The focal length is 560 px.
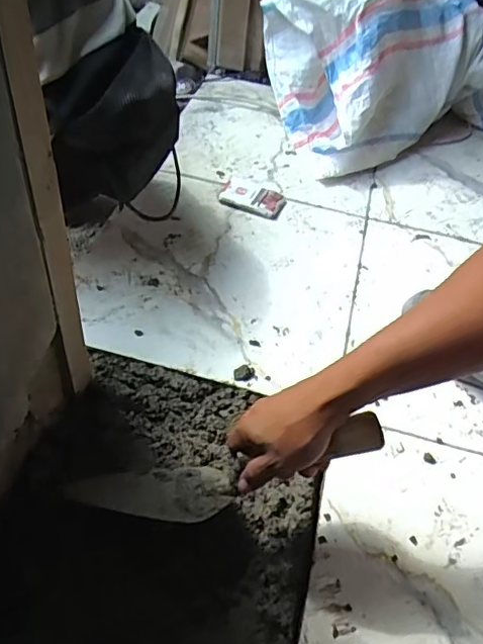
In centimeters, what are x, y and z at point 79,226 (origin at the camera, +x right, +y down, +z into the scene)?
(-28.0, -16.4, 96.0)

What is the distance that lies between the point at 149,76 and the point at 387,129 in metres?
0.54

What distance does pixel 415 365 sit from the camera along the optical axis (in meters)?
0.45

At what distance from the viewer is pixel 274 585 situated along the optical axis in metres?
0.55

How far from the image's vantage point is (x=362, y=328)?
0.78 metres

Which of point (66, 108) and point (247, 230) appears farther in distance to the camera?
point (247, 230)

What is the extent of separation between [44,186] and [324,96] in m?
0.74

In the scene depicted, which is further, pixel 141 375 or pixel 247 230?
pixel 247 230

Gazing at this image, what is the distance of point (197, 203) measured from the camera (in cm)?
92.7

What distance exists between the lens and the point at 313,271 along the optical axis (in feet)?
2.76

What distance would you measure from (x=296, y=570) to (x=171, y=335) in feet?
1.05

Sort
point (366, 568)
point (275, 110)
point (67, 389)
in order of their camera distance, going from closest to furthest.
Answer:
1. point (366, 568)
2. point (67, 389)
3. point (275, 110)

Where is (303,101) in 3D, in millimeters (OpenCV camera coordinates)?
(115, -407, 1022)

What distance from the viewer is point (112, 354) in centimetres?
71.7

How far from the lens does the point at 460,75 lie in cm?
109.2

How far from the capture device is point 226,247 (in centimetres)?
86.0

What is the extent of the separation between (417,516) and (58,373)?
410mm

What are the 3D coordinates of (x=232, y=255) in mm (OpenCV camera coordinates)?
(-13, -101, 847)

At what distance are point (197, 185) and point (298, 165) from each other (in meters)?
0.20

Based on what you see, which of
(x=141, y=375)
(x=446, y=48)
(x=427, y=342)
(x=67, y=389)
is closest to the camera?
(x=427, y=342)

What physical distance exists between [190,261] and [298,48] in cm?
47.6

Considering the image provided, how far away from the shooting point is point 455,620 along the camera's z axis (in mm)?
548

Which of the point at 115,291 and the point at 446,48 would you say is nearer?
the point at 115,291
